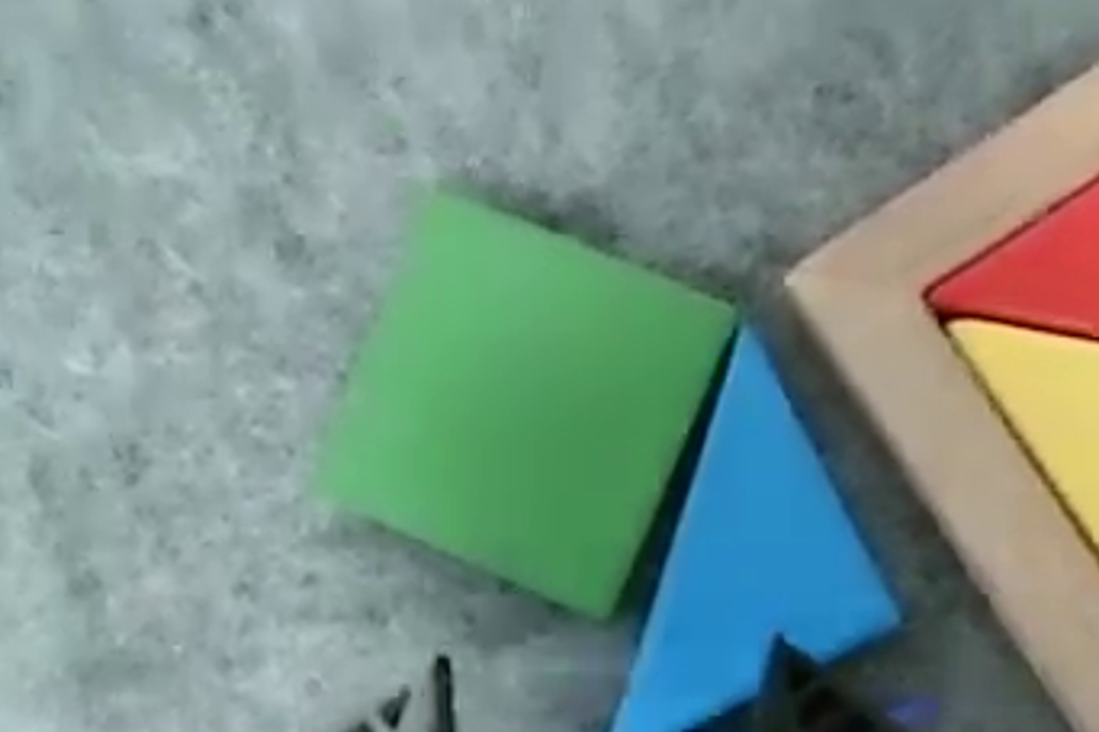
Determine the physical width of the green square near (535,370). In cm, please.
3.5cm

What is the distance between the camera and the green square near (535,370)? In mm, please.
152mm

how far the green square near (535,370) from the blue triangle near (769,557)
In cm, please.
3.1cm

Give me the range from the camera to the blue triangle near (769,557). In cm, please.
15.0cm

